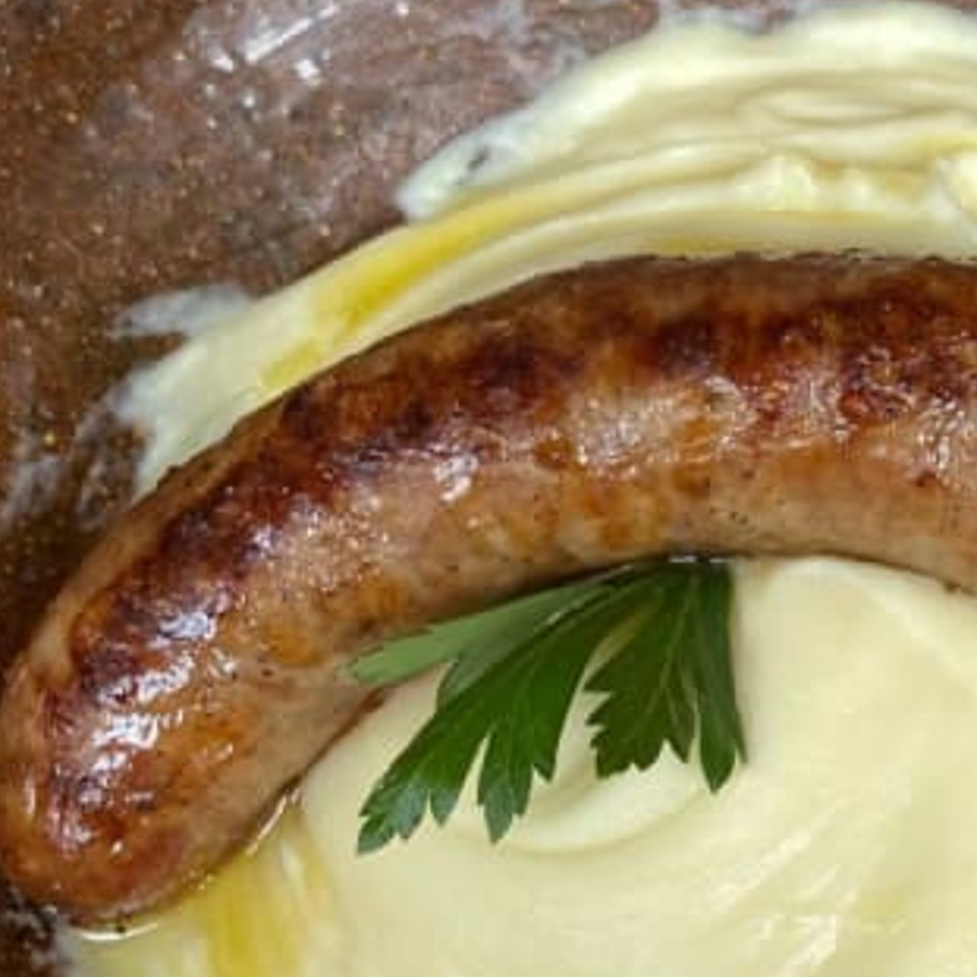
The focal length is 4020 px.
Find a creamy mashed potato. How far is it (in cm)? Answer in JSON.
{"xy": [900, 821], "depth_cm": 40.8}
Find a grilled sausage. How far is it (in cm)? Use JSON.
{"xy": [724, 469], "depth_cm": 40.0}
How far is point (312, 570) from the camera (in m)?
0.400
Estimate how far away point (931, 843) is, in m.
0.407
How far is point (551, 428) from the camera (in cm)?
40.0
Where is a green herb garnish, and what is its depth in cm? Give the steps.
Pixel: (541, 686)
Endpoints: (359, 808), (730, 626)
Span in the image = √((730 - 359)² + (808 - 626)²) = 413 px
Physical span ≈ 4.2 cm
Distance from the camera = focal length · physical span / span in the image = 4020 · 4.2 / 413 = 40.9 cm
